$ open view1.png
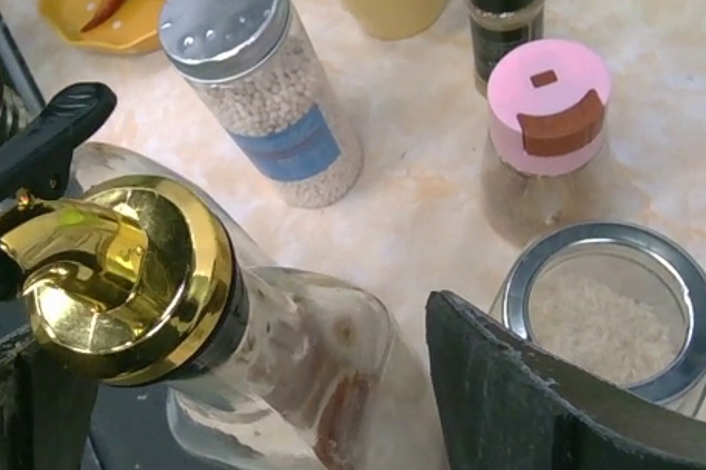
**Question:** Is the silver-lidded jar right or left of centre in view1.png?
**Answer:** left

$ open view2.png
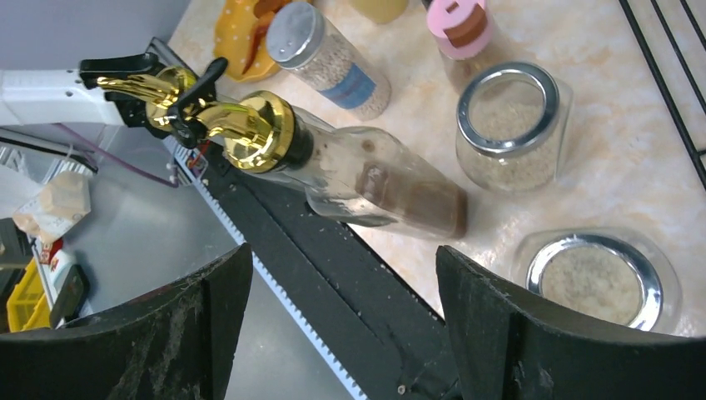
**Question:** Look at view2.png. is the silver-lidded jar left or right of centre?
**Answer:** right

